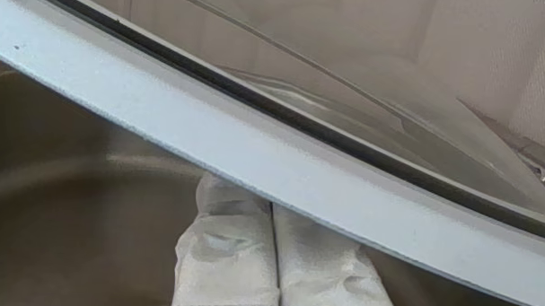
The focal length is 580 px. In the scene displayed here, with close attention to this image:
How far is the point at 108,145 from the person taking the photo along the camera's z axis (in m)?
0.38

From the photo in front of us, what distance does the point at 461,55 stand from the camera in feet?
1.32

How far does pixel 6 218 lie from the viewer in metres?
0.33

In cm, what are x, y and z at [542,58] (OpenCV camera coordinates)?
(16.4, -5.7, 36.9)

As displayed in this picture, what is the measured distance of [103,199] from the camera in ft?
1.23

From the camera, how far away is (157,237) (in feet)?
1.22

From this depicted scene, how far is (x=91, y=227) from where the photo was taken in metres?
0.36

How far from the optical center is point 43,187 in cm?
35.3

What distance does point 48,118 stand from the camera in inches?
13.60

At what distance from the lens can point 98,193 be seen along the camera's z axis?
1.232ft
